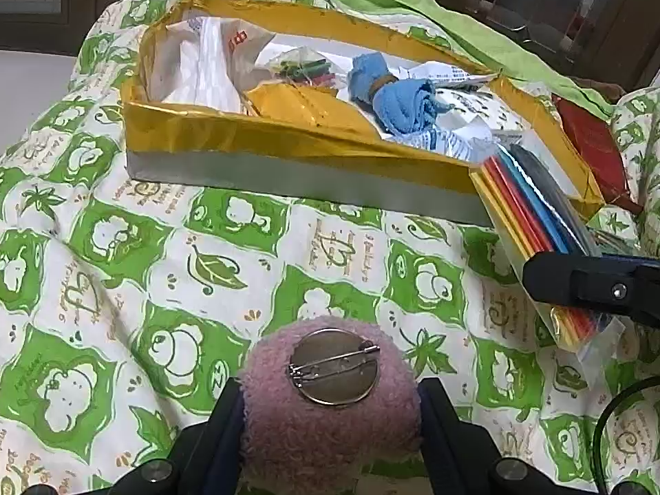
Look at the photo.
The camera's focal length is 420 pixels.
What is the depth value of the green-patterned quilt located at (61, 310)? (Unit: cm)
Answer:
13.2 cm
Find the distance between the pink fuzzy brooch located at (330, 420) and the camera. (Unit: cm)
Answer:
9.8 cm
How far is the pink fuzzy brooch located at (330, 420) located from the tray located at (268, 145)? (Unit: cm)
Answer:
12.5 cm
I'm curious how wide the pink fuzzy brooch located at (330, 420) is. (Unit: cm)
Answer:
4.6 cm
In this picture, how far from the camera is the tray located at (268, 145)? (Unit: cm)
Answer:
17.8 cm
